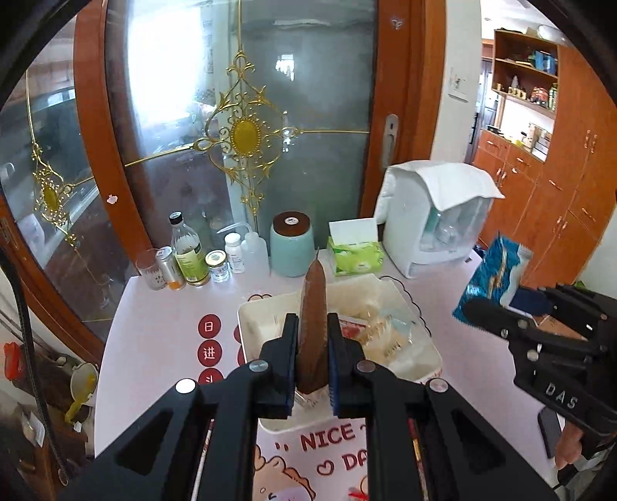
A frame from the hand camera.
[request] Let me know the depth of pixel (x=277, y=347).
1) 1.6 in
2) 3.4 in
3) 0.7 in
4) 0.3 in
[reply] 2) 3.4 in
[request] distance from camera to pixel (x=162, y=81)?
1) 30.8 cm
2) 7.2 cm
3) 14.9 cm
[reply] 1) 30.8 cm
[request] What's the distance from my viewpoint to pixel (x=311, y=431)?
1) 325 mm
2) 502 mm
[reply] 1) 325 mm
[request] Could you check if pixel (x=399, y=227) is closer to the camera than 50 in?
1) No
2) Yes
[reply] 2) Yes
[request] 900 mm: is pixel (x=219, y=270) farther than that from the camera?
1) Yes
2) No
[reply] 2) No
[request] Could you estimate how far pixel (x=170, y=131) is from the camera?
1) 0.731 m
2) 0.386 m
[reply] 2) 0.386 m
